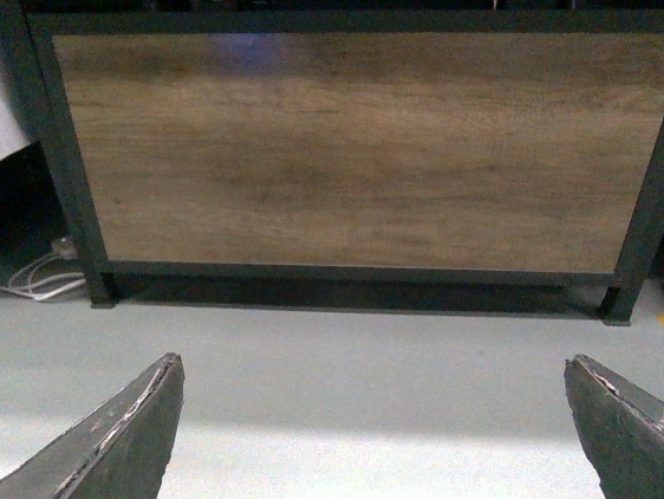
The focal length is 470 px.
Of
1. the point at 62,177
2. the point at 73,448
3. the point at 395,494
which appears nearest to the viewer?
the point at 73,448

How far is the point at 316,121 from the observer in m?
0.777

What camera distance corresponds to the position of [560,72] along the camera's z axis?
0.722 meters

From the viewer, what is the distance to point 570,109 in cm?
74.6

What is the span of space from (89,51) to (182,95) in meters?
0.155

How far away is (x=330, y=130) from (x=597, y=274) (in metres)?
0.570

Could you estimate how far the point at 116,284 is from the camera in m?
1.018

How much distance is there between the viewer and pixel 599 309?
3.157 ft

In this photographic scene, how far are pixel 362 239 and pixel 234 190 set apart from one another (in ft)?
0.815

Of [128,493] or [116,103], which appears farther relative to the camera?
[116,103]

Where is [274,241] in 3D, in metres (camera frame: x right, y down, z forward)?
(-0.109, -0.014, 0.897)

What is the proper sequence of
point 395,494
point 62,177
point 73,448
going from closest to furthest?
point 73,448, point 395,494, point 62,177

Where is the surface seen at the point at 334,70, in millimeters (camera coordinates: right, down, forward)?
(5, -277, 738)

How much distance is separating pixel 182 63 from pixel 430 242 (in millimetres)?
520

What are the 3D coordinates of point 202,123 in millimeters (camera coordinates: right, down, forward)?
(-216, -210, 792)

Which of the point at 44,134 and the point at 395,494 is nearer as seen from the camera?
the point at 395,494

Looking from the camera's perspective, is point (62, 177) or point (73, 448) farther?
point (62, 177)

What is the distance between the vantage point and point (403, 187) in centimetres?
82.4

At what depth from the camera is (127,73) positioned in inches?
29.91

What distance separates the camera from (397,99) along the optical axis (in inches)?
29.65

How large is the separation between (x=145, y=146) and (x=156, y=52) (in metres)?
0.158

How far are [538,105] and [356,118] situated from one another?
0.287 m

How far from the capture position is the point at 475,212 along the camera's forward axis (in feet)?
2.749
